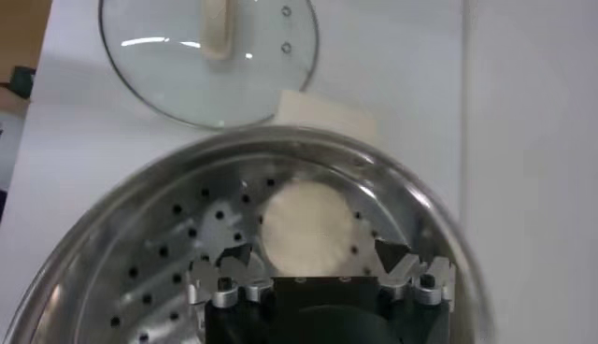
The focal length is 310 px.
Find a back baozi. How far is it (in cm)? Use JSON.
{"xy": [304, 224], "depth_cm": 24.2}
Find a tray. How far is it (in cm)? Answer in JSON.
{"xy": [178, 252], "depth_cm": 24.0}
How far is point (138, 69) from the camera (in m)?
0.39
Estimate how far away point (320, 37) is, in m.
0.45
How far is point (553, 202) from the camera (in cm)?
44.0
